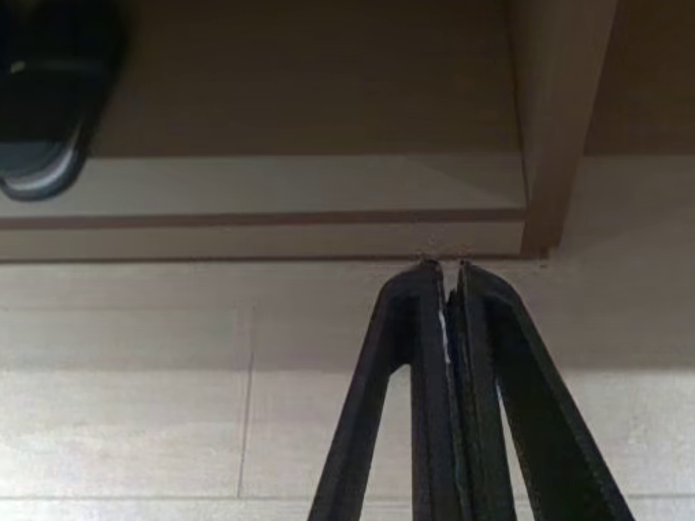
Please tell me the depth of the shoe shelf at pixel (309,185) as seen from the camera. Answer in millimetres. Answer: 858
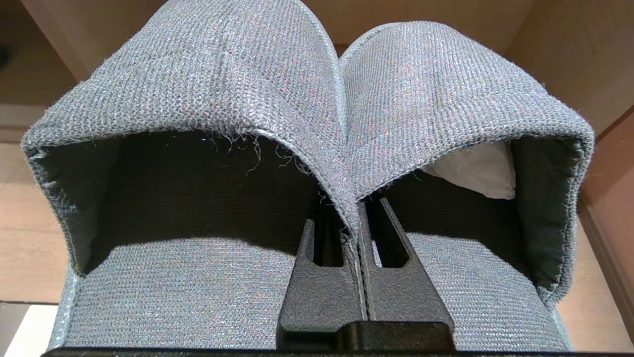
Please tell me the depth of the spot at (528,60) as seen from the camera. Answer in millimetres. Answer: 1023
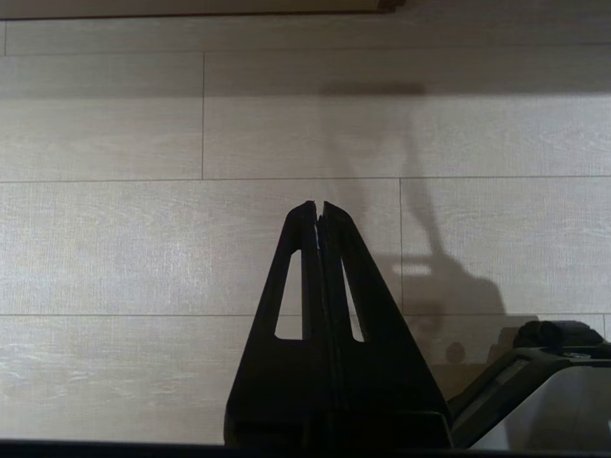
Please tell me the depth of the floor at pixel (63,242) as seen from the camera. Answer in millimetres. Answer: 588
